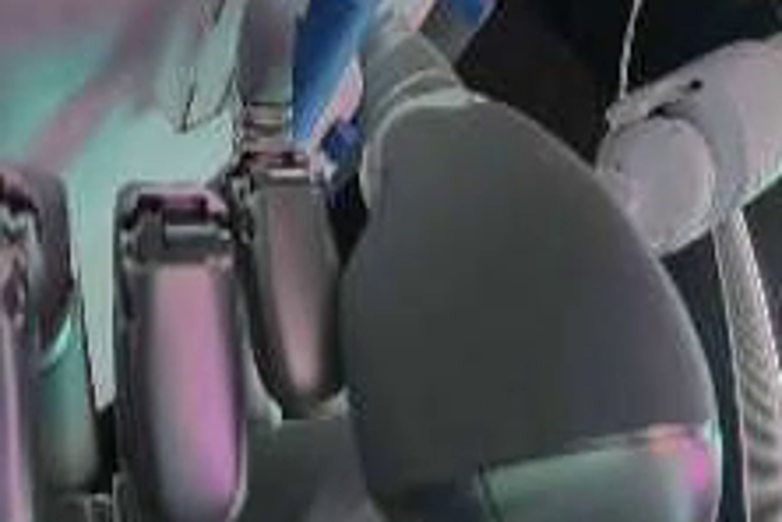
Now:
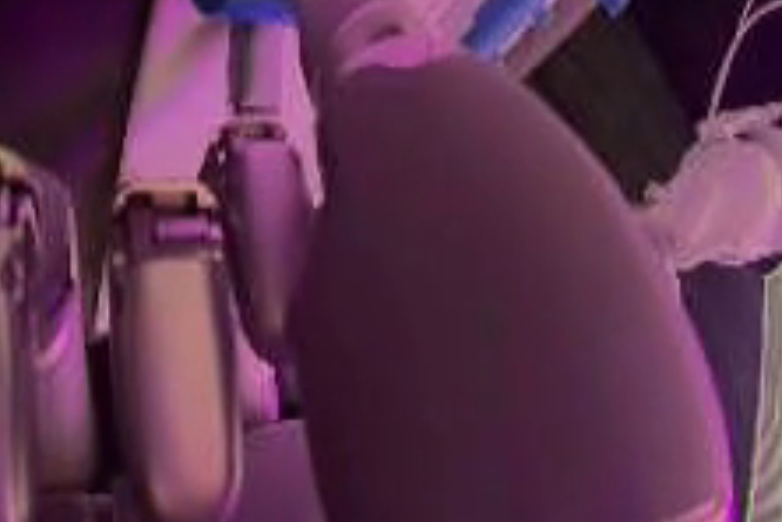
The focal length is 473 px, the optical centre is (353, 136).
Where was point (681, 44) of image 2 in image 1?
[586, 25]
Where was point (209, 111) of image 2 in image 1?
out of view
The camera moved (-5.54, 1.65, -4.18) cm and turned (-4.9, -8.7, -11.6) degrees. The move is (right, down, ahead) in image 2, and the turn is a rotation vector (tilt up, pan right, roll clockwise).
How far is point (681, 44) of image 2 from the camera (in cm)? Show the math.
In image 1: (586, 25)
Lens distortion: too large to triangulate
Depth by eye: about 245.1 cm
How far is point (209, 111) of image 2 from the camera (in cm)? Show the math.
In image 1: out of view, so can't triangulate
Depth by eye: about 16.0 cm
